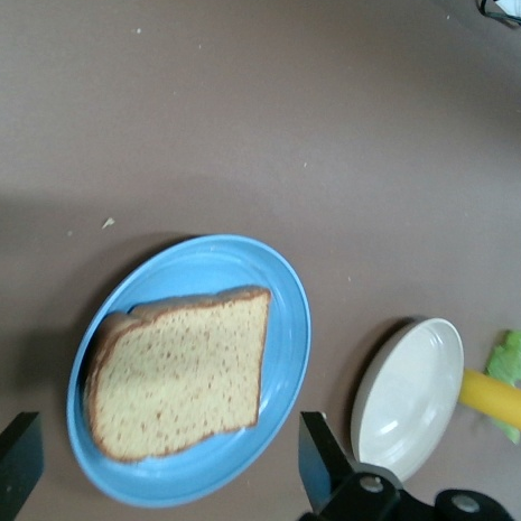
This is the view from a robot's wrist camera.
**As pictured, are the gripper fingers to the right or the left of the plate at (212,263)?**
left

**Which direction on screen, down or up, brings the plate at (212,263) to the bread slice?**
down

